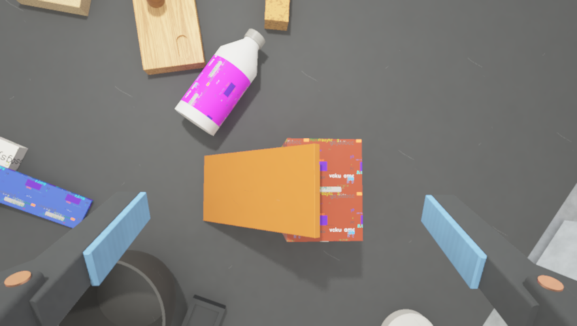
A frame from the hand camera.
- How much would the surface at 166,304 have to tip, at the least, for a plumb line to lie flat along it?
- Roughly 0 degrees
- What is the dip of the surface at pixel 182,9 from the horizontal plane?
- Roughly 0 degrees
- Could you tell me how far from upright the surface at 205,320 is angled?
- Roughly 90 degrees
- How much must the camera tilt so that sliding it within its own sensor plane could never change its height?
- Roughly 7 degrees
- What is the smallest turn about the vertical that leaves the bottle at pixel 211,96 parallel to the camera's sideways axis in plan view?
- Roughly 56 degrees
